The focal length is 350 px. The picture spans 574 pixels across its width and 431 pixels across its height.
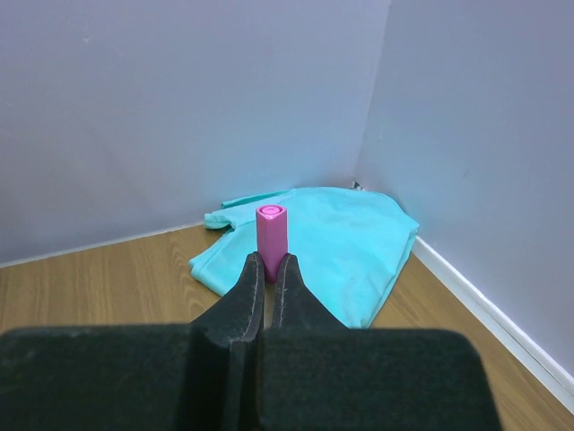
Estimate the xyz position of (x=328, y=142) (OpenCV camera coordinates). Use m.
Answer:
(0.068, -0.129, 0.607)

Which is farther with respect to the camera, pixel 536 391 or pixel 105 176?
pixel 105 176

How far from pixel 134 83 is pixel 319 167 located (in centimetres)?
32.9

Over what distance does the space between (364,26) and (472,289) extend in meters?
0.40

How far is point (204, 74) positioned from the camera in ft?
1.48

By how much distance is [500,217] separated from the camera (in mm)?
425

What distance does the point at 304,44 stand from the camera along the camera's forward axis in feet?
1.59

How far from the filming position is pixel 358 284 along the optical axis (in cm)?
43.7

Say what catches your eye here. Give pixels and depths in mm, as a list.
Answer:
- teal cloth [337,238]: 513 mm
- pink marker [271,235]: 130 mm

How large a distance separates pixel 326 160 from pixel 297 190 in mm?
80

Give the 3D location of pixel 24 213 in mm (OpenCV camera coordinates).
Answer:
(-347, -5, 456)

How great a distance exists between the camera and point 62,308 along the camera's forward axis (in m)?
0.40

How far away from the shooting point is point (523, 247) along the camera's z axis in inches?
15.99

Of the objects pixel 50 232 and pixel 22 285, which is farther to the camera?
pixel 50 232

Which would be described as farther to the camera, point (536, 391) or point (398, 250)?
point (398, 250)

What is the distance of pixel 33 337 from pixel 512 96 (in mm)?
463

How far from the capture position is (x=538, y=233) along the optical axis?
1.270 ft

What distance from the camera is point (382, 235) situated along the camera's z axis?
506 millimetres
